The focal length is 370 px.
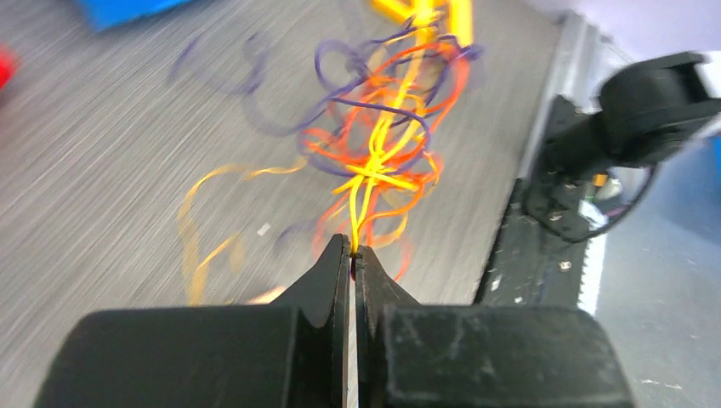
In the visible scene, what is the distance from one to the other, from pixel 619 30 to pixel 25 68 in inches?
29.35

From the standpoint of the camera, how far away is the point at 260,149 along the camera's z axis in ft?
1.017

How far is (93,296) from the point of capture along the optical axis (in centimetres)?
23.4

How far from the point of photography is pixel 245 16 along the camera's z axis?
34.9 cm

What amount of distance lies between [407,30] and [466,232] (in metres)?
0.240

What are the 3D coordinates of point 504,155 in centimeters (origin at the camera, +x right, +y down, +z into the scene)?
(16.3, -5.6, 41.5)

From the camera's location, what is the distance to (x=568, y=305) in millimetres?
370

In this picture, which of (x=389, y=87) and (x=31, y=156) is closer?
(x=31, y=156)

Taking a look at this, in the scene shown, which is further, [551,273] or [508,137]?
[508,137]

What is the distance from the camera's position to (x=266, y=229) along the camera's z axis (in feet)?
0.949

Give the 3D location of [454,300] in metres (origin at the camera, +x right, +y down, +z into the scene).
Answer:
(0.084, 0.086, 0.329)

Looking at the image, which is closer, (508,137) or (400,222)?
(400,222)

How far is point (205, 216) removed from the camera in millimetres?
276

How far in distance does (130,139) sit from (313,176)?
14.2 centimetres

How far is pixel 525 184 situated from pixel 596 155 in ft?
0.240

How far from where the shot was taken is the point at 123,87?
11.23 inches

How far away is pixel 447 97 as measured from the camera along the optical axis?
1.352ft
